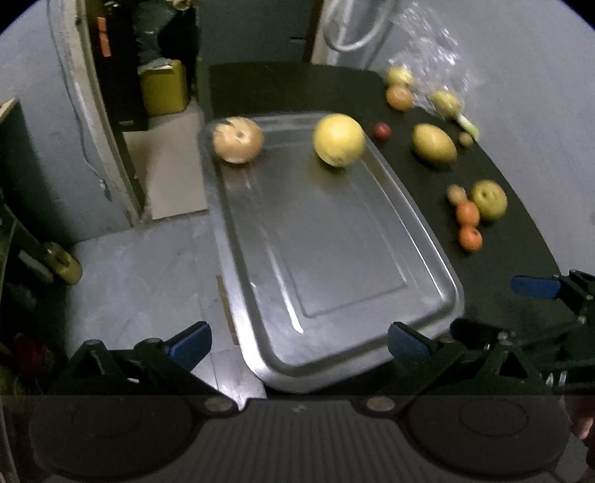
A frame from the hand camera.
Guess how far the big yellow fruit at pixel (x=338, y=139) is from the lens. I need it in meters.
~0.260 m
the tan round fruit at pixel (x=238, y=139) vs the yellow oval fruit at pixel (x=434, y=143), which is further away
The yellow oval fruit
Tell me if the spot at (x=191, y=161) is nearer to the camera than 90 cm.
No
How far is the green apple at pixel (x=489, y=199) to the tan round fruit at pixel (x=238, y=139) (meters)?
~0.290 m
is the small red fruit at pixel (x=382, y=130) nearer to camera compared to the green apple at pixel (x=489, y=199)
No
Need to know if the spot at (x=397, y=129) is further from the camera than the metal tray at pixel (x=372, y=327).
Yes
